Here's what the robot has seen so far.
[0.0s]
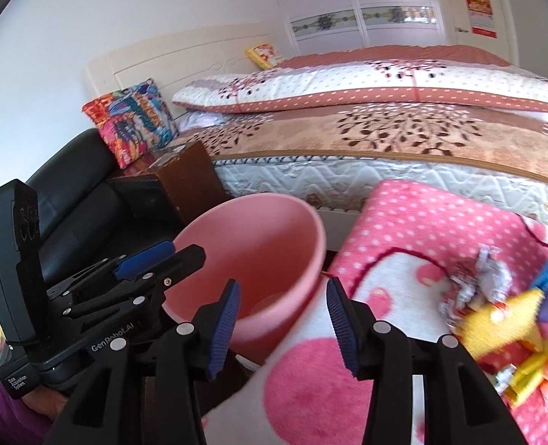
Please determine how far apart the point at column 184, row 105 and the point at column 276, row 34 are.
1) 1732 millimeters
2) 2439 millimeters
1
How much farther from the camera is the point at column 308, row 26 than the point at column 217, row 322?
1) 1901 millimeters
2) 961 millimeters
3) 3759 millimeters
1
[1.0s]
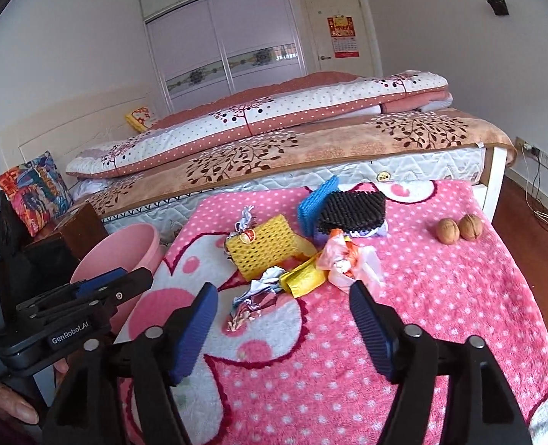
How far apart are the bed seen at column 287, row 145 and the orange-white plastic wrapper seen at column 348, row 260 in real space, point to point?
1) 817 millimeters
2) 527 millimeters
2
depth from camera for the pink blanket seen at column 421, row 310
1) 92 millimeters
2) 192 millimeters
2
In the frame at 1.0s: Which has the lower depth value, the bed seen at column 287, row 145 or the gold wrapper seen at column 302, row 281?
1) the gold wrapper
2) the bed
1
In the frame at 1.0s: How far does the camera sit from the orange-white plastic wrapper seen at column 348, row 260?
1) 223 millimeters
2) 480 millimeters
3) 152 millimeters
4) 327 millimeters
1
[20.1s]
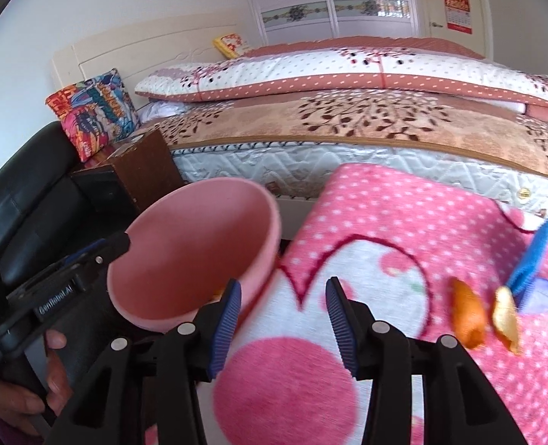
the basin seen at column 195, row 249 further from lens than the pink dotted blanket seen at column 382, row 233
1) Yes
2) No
1
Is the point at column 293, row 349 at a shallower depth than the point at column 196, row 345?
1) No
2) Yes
1
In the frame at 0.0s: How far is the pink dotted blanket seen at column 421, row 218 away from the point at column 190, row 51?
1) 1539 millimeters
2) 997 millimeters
1
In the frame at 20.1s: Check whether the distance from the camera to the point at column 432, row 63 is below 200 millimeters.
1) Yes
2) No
2
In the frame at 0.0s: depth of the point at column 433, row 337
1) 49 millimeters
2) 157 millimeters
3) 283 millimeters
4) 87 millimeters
2
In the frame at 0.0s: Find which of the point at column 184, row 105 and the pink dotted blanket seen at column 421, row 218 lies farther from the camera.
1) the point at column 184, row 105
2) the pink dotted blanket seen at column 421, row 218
1
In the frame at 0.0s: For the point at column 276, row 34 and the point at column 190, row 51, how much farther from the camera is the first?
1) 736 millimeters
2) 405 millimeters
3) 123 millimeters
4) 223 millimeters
1
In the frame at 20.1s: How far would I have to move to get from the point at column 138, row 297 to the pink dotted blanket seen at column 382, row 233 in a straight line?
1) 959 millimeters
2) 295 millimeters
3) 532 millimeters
2
